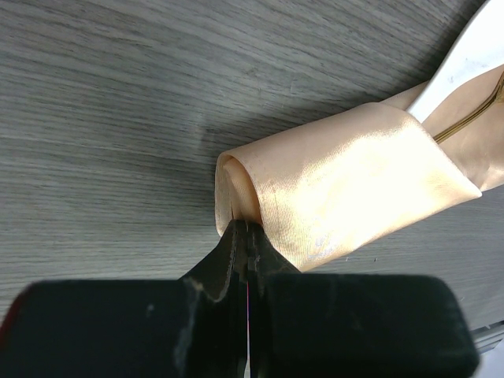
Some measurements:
> How much more forward travel do the fingers need to be level with the white spoon near column 476, row 53? I need it in centimetres.
7.1 cm
> To get my fingers lined up with the white spoon near column 476, row 53, which way and how far do I move sideways? I need it in centimetres.
11.8 cm right
